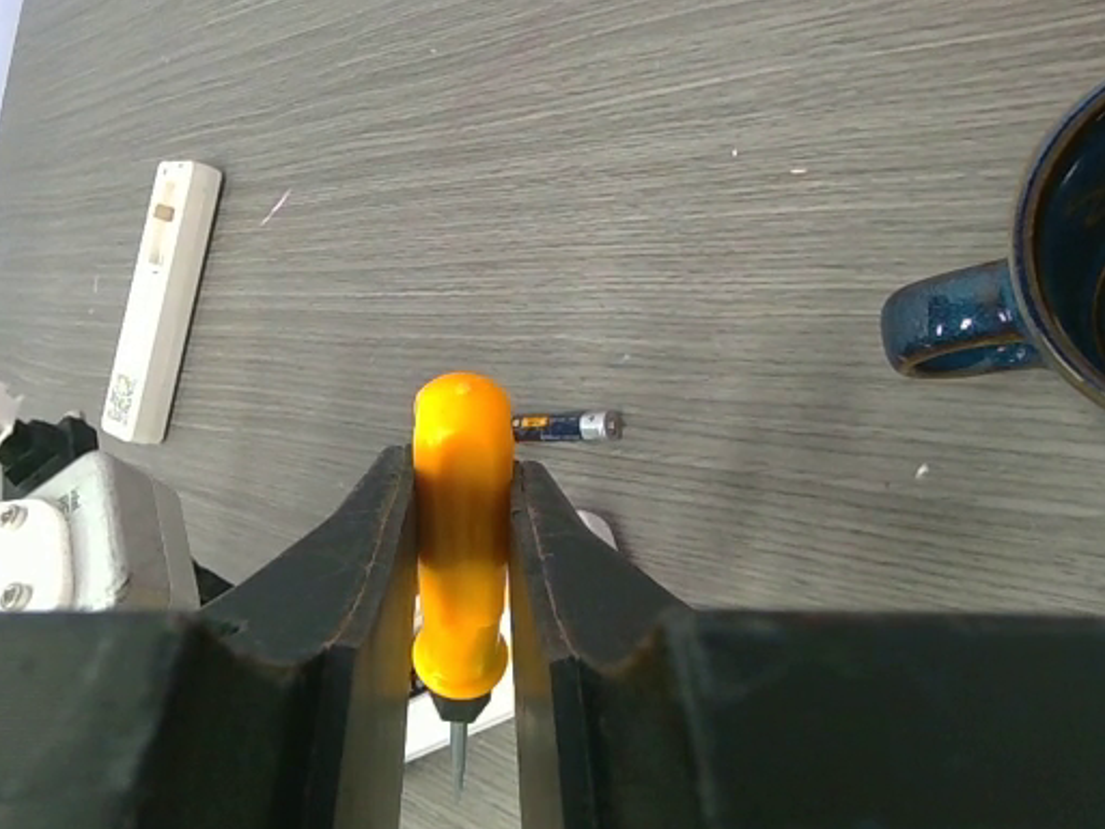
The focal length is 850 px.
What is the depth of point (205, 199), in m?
0.440
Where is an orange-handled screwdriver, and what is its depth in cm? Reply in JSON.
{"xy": [464, 444], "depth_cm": 12.6}
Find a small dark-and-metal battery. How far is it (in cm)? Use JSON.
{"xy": [589, 425], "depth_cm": 26.6}
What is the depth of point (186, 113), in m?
0.485
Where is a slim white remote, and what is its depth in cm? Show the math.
Position in the image: (186, 188)
Edge pixels: (130, 439), (192, 162)
Size in pixels = √((192 − 130)² + (439 − 162)²) = 284 px
True size ≈ 14.6 cm
Distance from the camera = focal length × true size / size in pixels = 850 × 14.6 / 284 = 43.7 cm
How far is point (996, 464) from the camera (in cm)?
20.0
